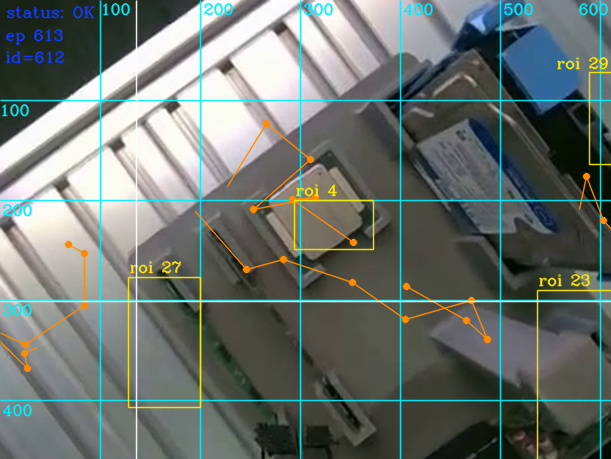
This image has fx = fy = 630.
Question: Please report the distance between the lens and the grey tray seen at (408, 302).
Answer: 37.2 centimeters

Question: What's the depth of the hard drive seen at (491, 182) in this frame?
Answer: 28.7 centimeters

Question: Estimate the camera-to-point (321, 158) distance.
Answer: 36.0 centimeters

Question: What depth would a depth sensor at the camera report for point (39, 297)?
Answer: 36.3 centimeters

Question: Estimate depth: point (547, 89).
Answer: 22.3 centimeters

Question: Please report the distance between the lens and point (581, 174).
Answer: 22.9 centimeters

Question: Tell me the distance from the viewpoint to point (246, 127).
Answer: 37.3 centimeters

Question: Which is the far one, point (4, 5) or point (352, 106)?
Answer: point (4, 5)

